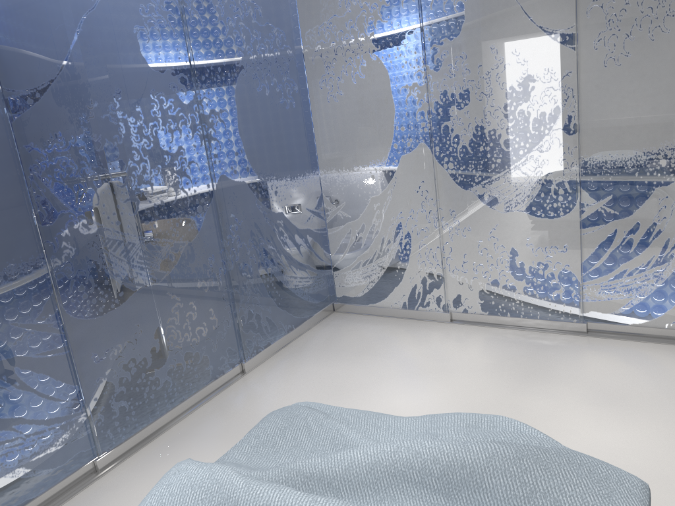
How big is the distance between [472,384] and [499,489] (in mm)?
1631

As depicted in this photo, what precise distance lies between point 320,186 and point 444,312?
4.15 ft

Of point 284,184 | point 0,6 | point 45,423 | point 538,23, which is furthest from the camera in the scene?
point 284,184

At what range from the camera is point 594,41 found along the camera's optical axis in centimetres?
309

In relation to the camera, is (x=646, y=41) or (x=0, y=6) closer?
(x=0, y=6)

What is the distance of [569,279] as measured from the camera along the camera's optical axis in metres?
3.49

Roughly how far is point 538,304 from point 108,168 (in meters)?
2.59

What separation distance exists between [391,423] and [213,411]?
149 centimetres

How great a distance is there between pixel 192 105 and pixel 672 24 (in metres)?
2.49

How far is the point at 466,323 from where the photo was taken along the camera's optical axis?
391cm

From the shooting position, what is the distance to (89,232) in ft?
8.81

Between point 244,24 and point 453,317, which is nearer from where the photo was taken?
point 244,24

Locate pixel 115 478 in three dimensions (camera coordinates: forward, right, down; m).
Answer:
(2.71, -1.03, 1.05)

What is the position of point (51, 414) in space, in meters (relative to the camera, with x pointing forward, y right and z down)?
(2.57, -1.26, 0.71)

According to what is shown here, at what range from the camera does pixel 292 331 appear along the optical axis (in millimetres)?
3999

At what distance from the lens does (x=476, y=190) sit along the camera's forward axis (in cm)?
363

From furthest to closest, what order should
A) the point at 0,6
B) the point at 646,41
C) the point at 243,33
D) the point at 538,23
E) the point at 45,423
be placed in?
the point at 243,33, the point at 538,23, the point at 646,41, the point at 45,423, the point at 0,6

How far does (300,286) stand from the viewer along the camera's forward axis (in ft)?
13.3

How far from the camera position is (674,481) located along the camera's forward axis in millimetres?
2225

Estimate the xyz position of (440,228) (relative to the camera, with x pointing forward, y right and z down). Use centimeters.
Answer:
(383, 68, -16)

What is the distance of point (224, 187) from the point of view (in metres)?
3.40

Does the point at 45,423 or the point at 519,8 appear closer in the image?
the point at 45,423

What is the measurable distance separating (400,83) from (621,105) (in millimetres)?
1273
